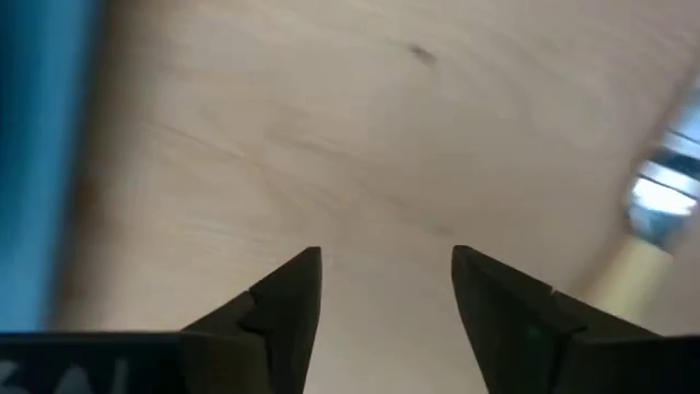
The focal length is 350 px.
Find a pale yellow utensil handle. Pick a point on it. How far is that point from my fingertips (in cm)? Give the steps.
Where the fingertips would meet: at (385, 259), depth: about 10.9 cm
Pale yellow utensil handle: at (623, 291), depth: about 12.4 cm
Ahead = object depth - fingertip depth = 12.4 - 10.9 = 1.5 cm
Right of the fingertips: about 8.6 cm
Down from the fingertips: about 1.4 cm
Distance = sqrt(ahead^2 + right^2 + down^2) = sqrt(1.5^2 + 8.6^2 + 1.4^2) = 8.8 cm
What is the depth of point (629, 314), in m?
0.126
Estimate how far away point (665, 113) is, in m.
0.115
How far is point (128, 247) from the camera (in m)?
0.163
